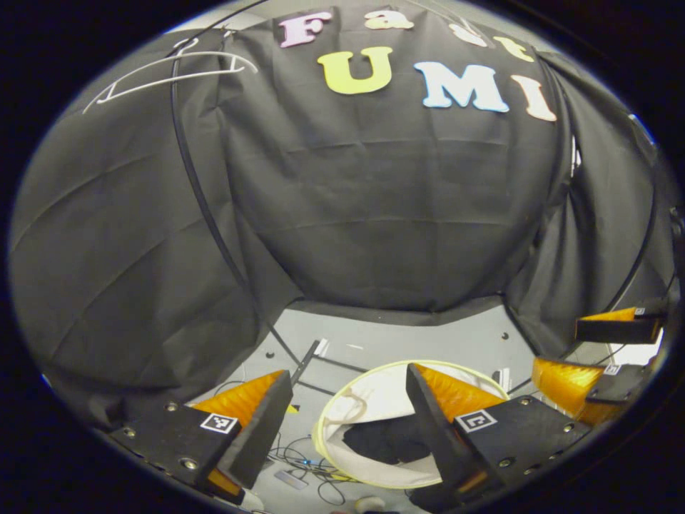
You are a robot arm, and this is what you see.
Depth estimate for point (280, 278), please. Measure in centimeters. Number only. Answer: 135.5
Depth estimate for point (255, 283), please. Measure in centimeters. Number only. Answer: 120.2
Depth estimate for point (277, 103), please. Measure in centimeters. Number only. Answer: 79.4
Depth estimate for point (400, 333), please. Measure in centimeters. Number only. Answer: 113.8
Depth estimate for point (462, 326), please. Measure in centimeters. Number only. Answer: 105.4
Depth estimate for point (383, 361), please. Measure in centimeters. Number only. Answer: 100.2
